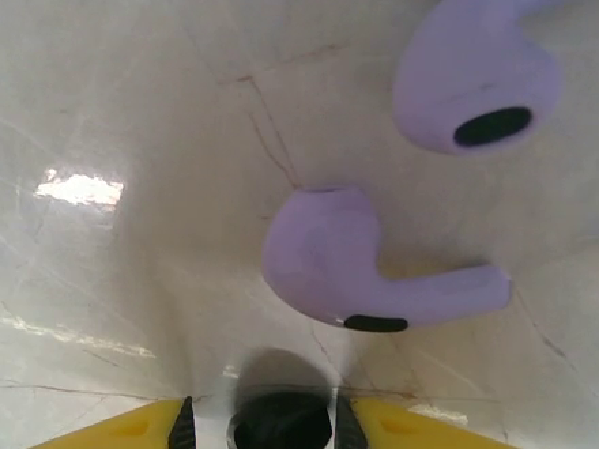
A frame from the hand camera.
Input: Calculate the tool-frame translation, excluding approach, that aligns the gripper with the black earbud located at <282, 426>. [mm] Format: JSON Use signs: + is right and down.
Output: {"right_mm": 3, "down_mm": -4}
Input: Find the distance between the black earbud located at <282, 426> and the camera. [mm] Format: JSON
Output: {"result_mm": 88}
